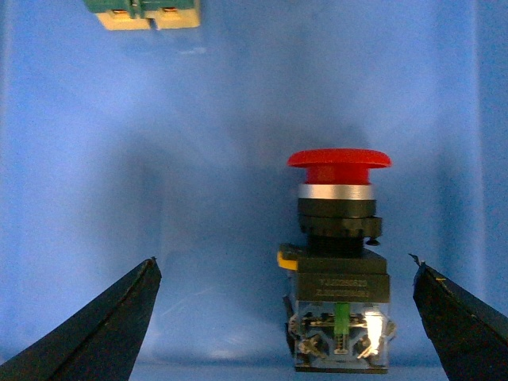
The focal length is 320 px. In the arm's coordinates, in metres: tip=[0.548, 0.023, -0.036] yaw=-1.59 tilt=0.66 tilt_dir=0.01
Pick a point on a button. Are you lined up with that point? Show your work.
Button: pixel (339, 263)
Where the gripper would land if lowered vertically: (279, 260)
Error right in the picture ≈ 0.020 m
Error up in the picture ≈ 0.000 m
Picture right, in the arm's axes = (cos(yaw), sin(yaw)) = (cos(-1.59), sin(-1.59)) = (-0.019, -1.000)
Picture up, in the arm's axes = (-sin(yaw), cos(yaw)) = (1.000, -0.019)
Move = error right × picture right + error up × picture up = 0.020 × (-0.019, -1.000) + 0.000 × (1.000, -0.019) = (0.000, -0.020) m
Target = tip + move = (0.548, 0.023) + (0.000, -0.020) = (0.548, 0.003) m
Length of the move = √(0.000² + (-0.020)²) = 0.02000 m
Lined up (within 0.02 m)? 0.02000 ≥ 0.02, so no
